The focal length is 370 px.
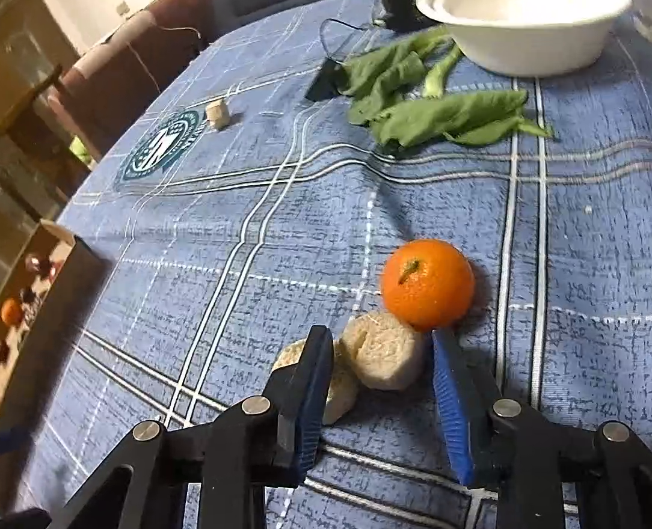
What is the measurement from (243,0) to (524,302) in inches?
62.15

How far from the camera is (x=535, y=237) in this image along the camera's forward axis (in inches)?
5.17

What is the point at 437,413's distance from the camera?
115 millimetres

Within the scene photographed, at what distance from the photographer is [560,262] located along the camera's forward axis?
12.0 centimetres

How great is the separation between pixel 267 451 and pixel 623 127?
0.669ft

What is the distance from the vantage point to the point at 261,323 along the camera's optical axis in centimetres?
17.2

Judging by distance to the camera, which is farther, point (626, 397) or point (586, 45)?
point (586, 45)

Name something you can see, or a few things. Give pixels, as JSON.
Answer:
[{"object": "white bowl", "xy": [525, 15]}]

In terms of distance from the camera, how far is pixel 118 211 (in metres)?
0.33

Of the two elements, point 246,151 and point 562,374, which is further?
point 246,151

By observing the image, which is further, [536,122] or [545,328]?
[536,122]

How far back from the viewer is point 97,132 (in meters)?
1.19

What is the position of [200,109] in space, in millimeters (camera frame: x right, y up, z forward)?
(-152, 176, 389)

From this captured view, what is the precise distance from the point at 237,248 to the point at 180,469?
151 millimetres

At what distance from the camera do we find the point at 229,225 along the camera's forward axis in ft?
0.74

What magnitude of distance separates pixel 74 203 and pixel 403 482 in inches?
20.53

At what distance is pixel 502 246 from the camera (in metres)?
0.14

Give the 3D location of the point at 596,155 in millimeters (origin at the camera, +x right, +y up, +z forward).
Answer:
(126, 50, 134)
